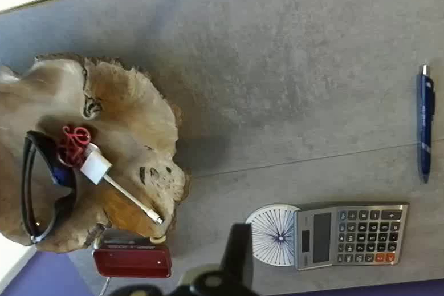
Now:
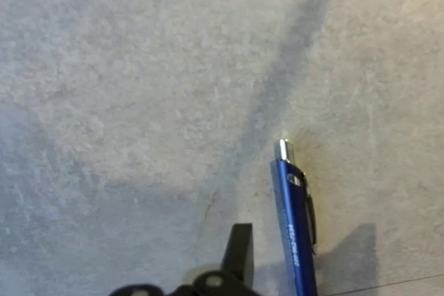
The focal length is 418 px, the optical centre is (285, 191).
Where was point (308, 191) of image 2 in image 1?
[434, 89]
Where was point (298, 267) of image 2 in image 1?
[424, 126]
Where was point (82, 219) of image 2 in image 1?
[324, 102]
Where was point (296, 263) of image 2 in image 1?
[423, 124]
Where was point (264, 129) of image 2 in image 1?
[416, 59]
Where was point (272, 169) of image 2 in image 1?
[417, 79]
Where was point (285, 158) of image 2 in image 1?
[425, 74]
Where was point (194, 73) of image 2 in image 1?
[386, 32]
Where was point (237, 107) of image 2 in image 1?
[404, 48]
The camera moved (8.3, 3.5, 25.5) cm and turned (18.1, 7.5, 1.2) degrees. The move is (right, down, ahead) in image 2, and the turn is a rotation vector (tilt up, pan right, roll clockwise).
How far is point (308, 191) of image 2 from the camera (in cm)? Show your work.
Match in image 1: (434, 89)
Lens distortion: small
Corrected for the turn = (434, 89) rotated by (-18.1, -7.5, -1.2) degrees = (371, 222)
Shift in x = 371 - 308 = 63 px
Pixels from centre = 371 - 285 = 86 px
Depth = (focal length * move right - pixels from centre * move ahead) / shift = (418 * 8.3 - 86 * 25.5) / 63 = (3469.4 - 2193) / 63 = 1276.4 / 63 = 20.3 cm
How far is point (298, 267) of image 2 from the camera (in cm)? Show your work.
Match in image 1: (424, 126)
Lens distortion: small
Corrected for the turn = (424, 126) rotated by (-18.1, -7.5, -1.2) degrees = (365, 257)
Shift in x = 365 - 298 = 67 px
Pixels from centre = 365 - 285 = 80 px
Depth = (focal length * move right - pixels from centre * move ahead) / shift = (418 * 8.3 - 80 * 25.5) / 67 = (3469.4 - 2040) / 67 = 1429.4 / 67 = 21.3 cm
